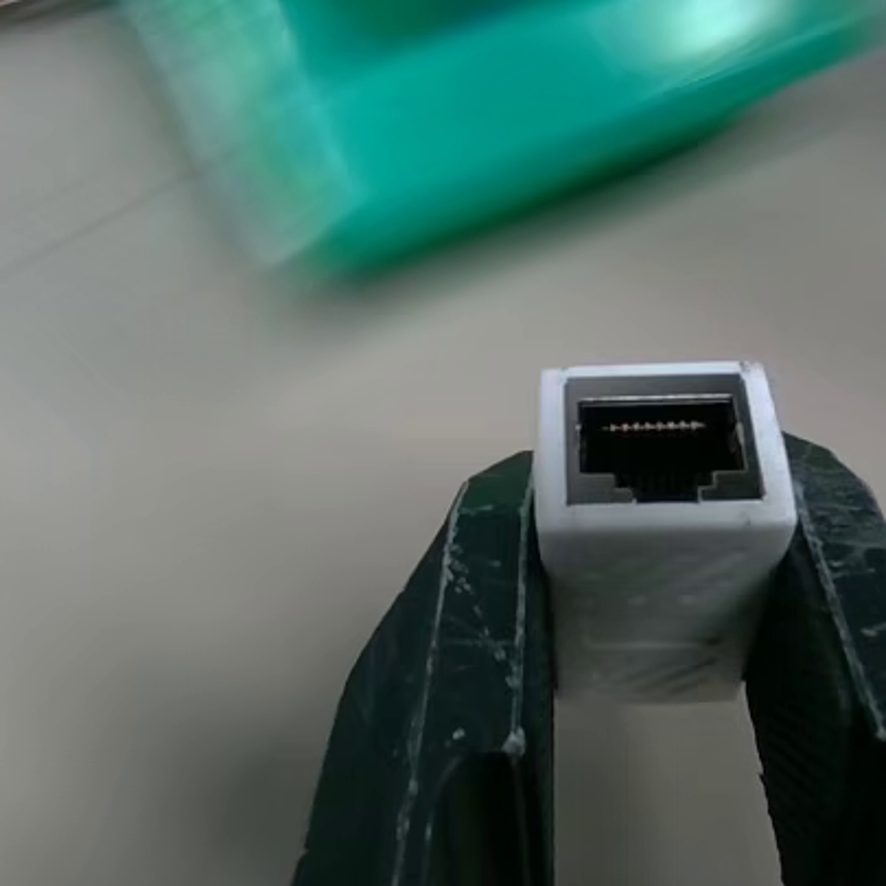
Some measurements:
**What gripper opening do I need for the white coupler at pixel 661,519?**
0.8 inches

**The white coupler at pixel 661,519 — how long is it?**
1.3 inches

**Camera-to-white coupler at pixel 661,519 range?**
2.7 inches

